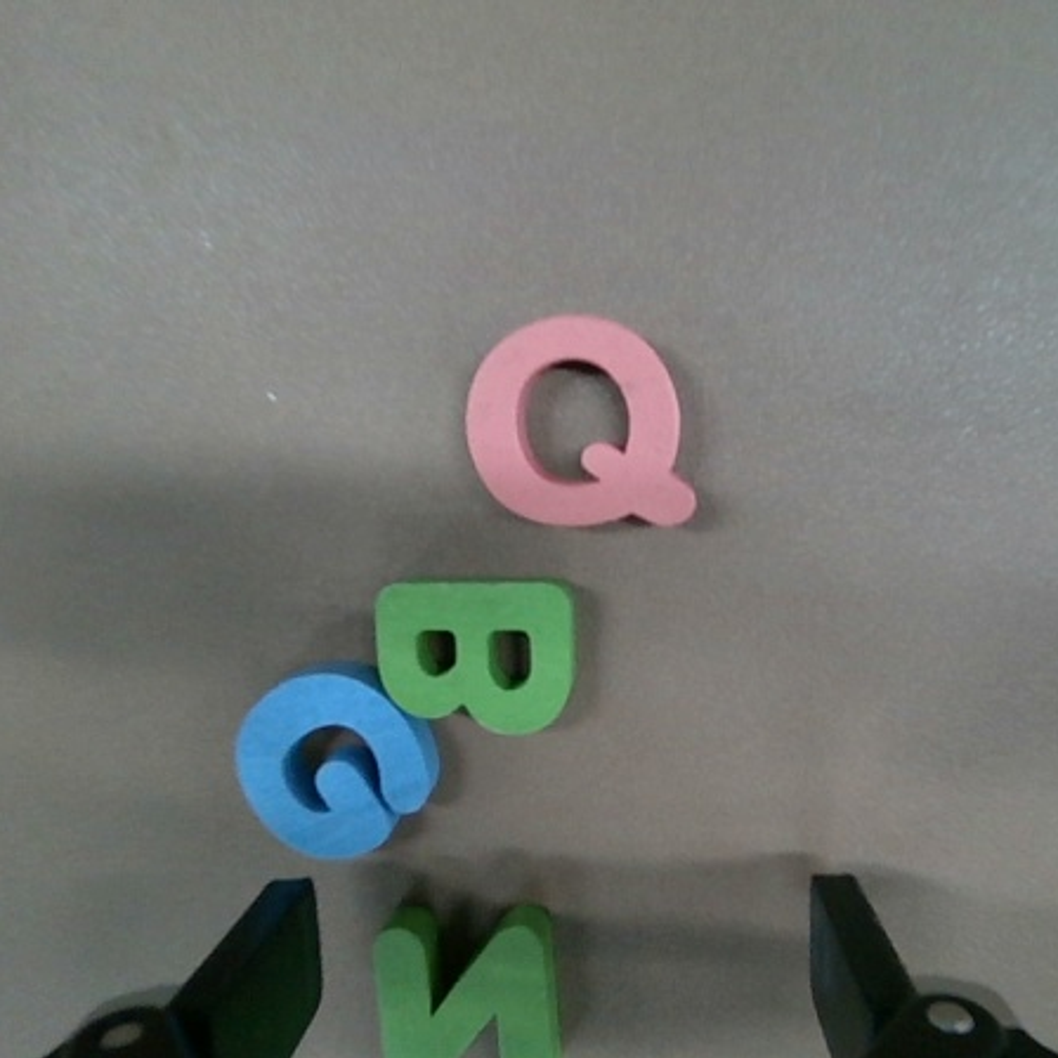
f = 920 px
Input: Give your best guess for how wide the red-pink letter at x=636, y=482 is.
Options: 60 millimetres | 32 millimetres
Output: 32 millimetres
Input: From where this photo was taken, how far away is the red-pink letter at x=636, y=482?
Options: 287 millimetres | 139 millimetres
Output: 139 millimetres
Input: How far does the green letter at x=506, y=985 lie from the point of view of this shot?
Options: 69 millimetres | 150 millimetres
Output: 150 millimetres
